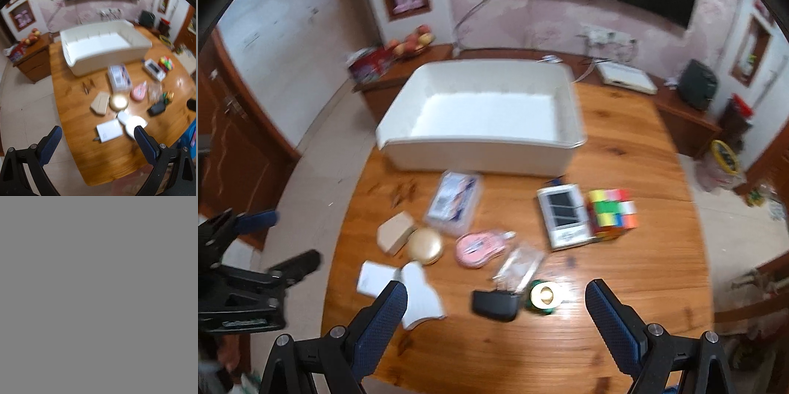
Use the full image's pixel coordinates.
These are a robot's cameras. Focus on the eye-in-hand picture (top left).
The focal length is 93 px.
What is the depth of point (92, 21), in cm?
100.9
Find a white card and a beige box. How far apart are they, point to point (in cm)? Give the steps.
White card: pixel (109, 132), depth ≈ 23.7 cm
Beige box: pixel (100, 104), depth ≈ 26.6 cm
Difference across the image ≈ 7.6 cm
Depth difference = 26.6 − 23.7 = 2.9 cm
Total distance = √(difference across the image² + depth difference²) = √(7.6² + 2.9²) = 8.1 cm
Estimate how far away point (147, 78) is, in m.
0.314
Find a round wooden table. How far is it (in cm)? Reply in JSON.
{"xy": [84, 158], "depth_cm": 22.8}
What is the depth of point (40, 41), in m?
0.765
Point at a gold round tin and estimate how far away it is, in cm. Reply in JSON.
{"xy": [118, 102], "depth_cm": 26.8}
